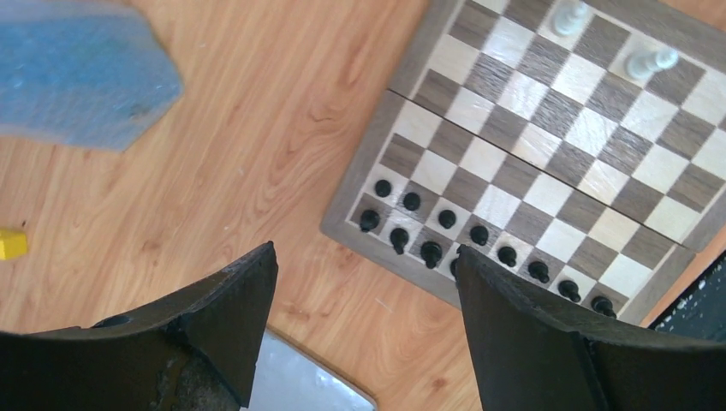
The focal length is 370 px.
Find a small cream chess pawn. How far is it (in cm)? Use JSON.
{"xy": [646, 63], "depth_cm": 25.4}
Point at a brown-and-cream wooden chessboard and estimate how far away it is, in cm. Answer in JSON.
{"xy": [540, 156], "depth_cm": 30.3}
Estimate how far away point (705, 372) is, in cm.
4.4
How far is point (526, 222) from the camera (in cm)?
31.6
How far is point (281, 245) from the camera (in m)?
0.39
